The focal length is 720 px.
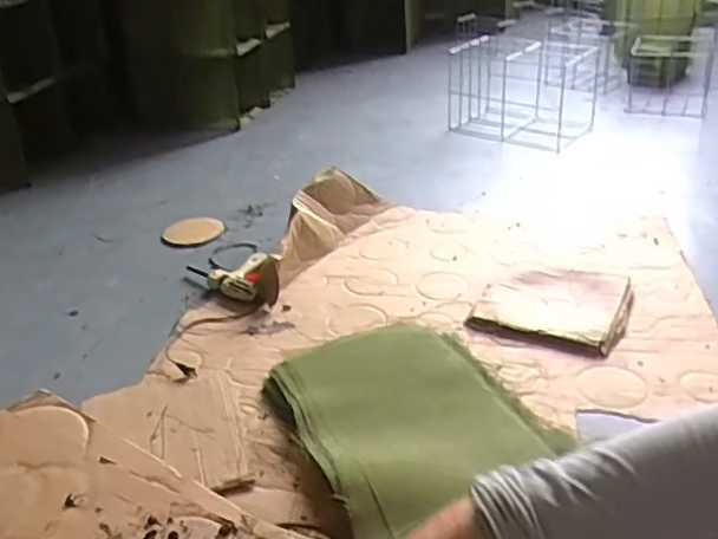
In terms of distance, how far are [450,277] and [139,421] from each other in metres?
0.75

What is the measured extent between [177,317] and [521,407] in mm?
751

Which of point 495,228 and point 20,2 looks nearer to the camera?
point 495,228

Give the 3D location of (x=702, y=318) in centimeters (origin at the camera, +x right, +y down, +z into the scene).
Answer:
(68.6, 9.8, 144.0)

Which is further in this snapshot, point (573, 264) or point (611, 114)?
point (611, 114)

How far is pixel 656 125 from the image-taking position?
2.40 m

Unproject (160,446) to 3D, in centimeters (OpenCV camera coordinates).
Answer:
(-33.2, 29.4, 120.0)

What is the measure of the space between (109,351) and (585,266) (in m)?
1.04

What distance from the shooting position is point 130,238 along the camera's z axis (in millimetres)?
1887

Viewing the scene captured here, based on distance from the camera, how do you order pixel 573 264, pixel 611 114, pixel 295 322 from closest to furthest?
1. pixel 295 322
2. pixel 573 264
3. pixel 611 114

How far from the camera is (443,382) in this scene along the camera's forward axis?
4.087 ft

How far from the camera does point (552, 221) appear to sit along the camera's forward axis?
5.928 ft

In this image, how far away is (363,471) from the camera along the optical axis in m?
1.03

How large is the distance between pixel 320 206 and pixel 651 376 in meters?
0.86

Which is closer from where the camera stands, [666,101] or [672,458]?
[672,458]

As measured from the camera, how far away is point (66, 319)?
5.113ft

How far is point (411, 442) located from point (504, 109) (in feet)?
5.23

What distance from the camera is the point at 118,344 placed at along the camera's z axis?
58.33 inches

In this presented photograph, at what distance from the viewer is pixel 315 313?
1.52 metres

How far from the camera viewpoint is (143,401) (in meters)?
1.30

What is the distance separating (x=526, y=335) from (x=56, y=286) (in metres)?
1.07

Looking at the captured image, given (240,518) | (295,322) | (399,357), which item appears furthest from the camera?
(295,322)

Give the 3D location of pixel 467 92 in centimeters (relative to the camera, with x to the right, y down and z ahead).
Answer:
(36.6, -59.9, 244.2)
